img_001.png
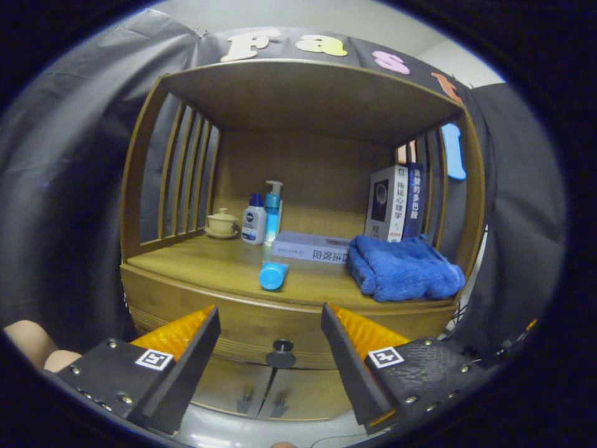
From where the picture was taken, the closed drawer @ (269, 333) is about 22 centimeters away.
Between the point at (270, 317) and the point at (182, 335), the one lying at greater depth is the point at (270, 317).
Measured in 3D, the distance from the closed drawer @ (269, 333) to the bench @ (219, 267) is 15 centimeters.
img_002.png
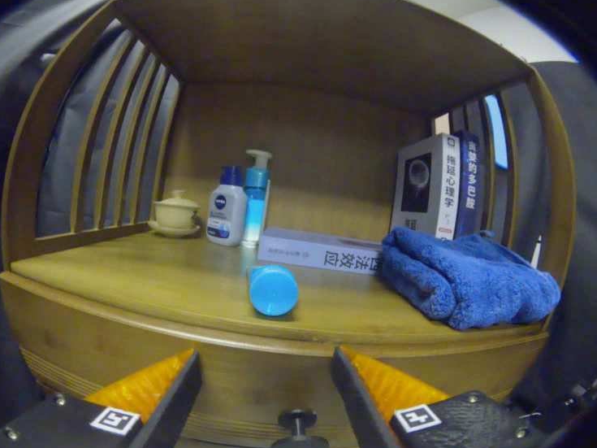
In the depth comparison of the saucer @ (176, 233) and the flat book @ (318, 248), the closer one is the flat book.
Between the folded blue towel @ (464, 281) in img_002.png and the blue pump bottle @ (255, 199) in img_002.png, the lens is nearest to the folded blue towel.
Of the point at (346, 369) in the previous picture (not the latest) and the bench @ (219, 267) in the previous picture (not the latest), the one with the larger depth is the bench @ (219, 267) in the previous picture (not the latest).
